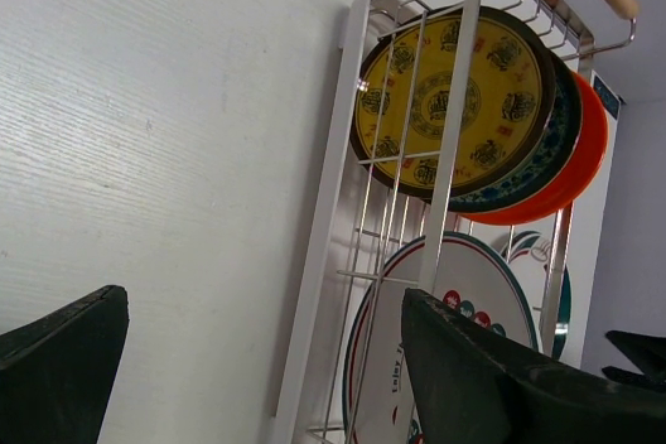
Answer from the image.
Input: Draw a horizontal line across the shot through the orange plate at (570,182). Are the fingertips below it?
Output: Yes.
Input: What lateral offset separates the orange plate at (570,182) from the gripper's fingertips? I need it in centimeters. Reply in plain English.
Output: It comes to 23.5 centimetres to the right.
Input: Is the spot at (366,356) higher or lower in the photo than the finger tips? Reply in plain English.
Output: In the photo, the spot at (366,356) appears lower than the finger tips.
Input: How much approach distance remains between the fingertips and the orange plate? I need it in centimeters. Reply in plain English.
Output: I'd say 20.4 centimetres.
